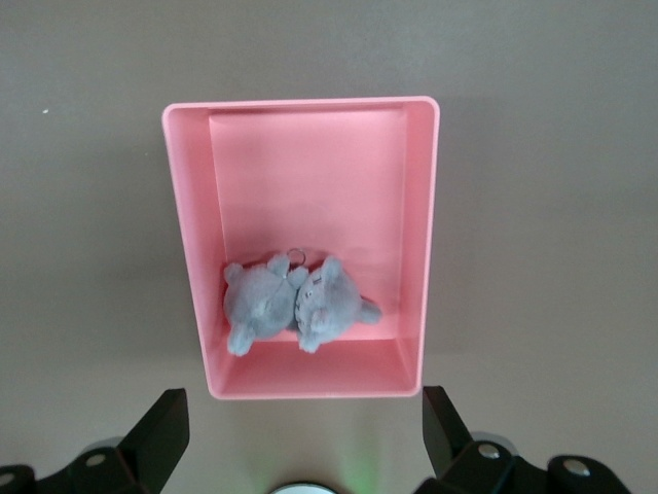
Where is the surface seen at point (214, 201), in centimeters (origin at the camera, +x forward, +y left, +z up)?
(45.8, 13.5, 5.5)

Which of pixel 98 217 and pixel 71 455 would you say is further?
pixel 71 455

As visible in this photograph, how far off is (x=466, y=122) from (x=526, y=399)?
41.2 centimetres

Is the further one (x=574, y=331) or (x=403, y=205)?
(x=574, y=331)

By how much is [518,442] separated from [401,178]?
46.0 cm

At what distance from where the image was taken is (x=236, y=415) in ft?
1.944

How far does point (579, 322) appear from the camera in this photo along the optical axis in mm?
530

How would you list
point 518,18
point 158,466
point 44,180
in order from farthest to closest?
point 44,180, point 518,18, point 158,466

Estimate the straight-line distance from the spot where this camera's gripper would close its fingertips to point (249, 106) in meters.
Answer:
0.278

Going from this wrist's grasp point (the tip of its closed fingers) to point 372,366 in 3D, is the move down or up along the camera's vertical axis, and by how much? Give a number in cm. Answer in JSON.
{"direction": "down", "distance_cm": 8.8}

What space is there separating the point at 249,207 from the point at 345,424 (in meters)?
0.358

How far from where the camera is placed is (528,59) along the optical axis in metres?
0.411

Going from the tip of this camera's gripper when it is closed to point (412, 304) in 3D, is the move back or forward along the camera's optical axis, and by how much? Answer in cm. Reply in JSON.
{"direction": "forward", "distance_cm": 28.7}

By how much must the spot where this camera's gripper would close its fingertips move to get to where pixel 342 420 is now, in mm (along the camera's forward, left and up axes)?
(432, -28, -198)

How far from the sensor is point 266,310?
449mm

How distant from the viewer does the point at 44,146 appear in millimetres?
447

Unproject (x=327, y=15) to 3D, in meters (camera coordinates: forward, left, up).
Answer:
(0.398, 0.004, 0.234)

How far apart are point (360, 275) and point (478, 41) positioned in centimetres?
29.0

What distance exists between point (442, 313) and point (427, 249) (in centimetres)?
16.9

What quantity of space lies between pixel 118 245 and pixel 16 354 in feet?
0.789

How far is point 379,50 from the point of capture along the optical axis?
41.0 cm

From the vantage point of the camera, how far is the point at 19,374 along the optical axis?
0.565 meters

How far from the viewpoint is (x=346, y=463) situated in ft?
2.063

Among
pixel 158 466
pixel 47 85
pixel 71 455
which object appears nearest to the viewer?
pixel 158 466

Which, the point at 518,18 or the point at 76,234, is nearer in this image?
the point at 518,18

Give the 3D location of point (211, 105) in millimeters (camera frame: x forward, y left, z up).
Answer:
(344, 104, 124)

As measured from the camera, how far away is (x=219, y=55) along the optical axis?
412mm
